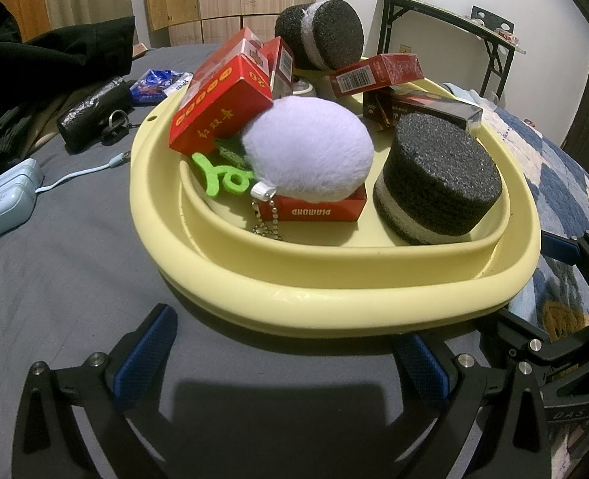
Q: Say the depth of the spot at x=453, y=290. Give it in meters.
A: 0.068 meters.
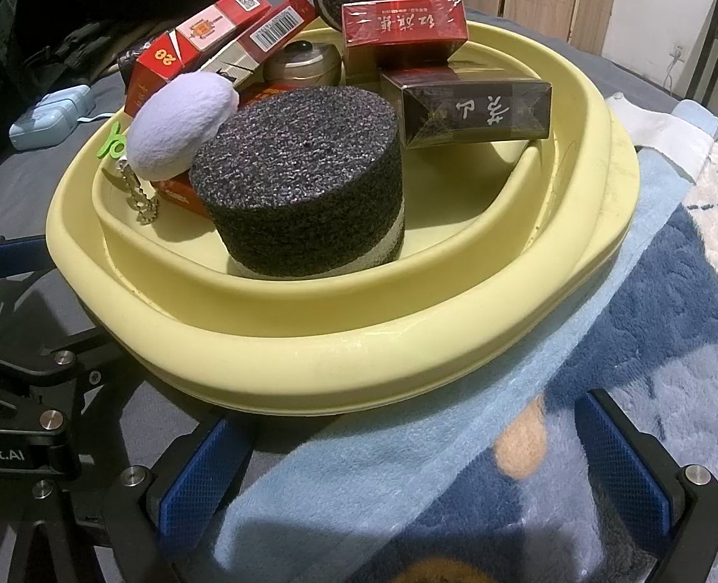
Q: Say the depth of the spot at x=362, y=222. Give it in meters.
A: 0.107 meters.
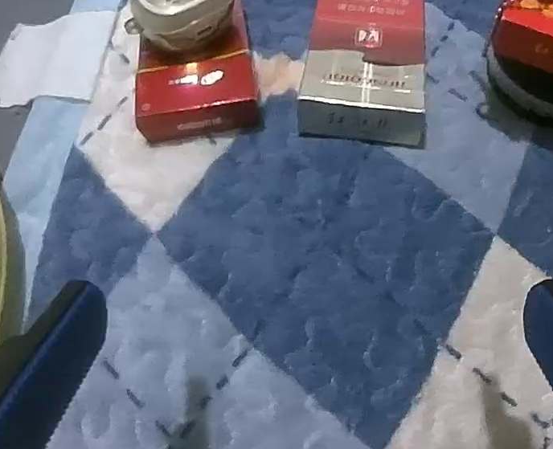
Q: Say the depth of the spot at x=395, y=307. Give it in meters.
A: 0.201 meters.
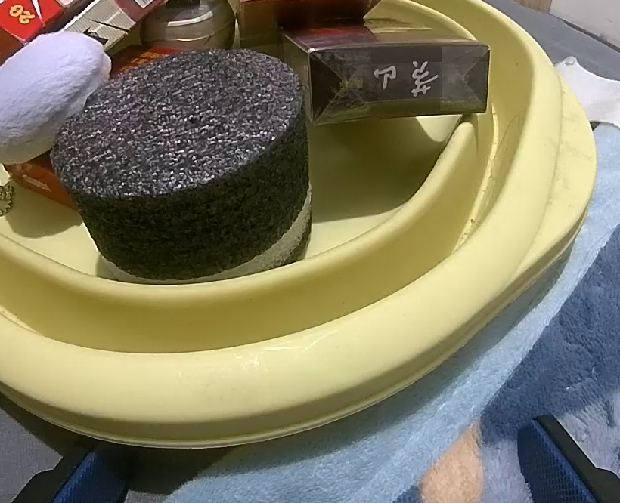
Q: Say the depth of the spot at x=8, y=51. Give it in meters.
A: 0.146 meters.
